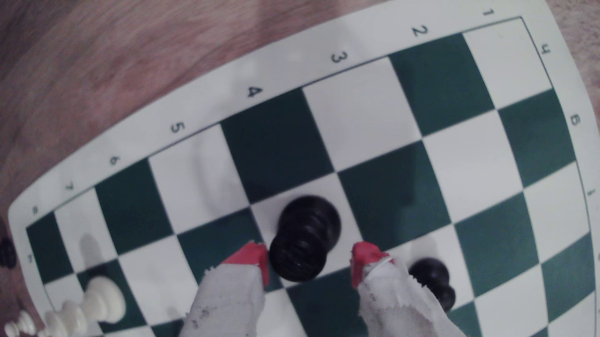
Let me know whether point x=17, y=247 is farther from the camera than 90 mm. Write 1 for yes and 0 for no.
1
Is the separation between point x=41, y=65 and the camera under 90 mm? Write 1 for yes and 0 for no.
0
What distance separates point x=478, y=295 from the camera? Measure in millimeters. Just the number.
150
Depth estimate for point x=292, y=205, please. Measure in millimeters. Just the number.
150
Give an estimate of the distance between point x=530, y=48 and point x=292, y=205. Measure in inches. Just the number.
5.2
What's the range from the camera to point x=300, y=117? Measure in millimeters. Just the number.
154
